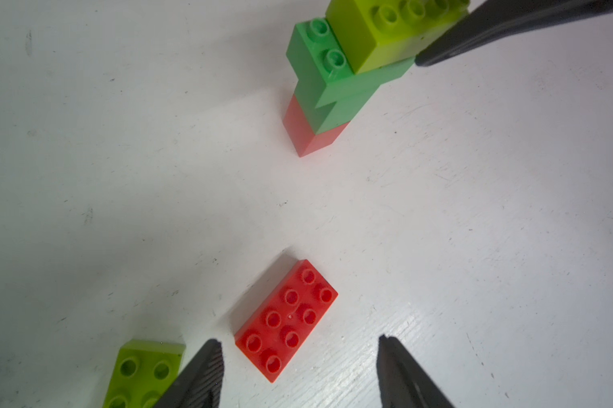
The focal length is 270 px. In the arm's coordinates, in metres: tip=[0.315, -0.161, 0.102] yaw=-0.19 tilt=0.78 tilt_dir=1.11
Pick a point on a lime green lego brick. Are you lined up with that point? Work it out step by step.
Lime green lego brick: at (146, 370)
Where the gripper would land if it went straight down: (274, 323)
Gap right in the image ≈ -0.067 m
Gap up in the image ≈ -0.019 m
Image right, in the arm's axes = (cos(yaw), sin(yaw)) = (cos(-0.19), sin(-0.19)) = (0.982, -0.189)
Image up, in the arm's axes = (-sin(yaw), cos(yaw)) = (0.189, 0.982)
Move = gap right × image right + gap up × image up = -0.067 × (0.982, -0.189) + (-0.019) × (0.189, 0.982) = (-0.069, -0.006) m
New position = tip + move = (0.315, -0.161) + (-0.069, -0.006) = (0.246, -0.167) m
Distance to move = √((-0.069)² + (-0.006)²) = 0.069 m
Lined up (within 0.02 m)? 0.069 ≥ 0.02, so no
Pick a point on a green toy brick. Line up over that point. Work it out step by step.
Green toy brick: at (393, 8)
Where the gripper would land if it went straight down: (274, 323)
Gap right in the image ≈ 0.030 m
Gap up in the image ≈ 0.121 m
Image right, in the arm's axes = (cos(yaw), sin(yaw)) = (cos(-0.19), sin(-0.19)) = (0.982, -0.189)
Image up, in the arm's axes = (-sin(yaw), cos(yaw)) = (0.189, 0.982)
Move = gap right × image right + gap up × image up = 0.030 × (0.982, -0.189) + 0.121 × (0.189, 0.982) = (0.052, 0.113) m
New position = tip + move = (0.315, -0.161) + (0.052, 0.113) = (0.367, -0.048) m
Distance to move = √(0.052² + 0.113²) = 0.124 m
Lined up before the move (within 0.02 m)? 0.124 ≥ 0.02, so no
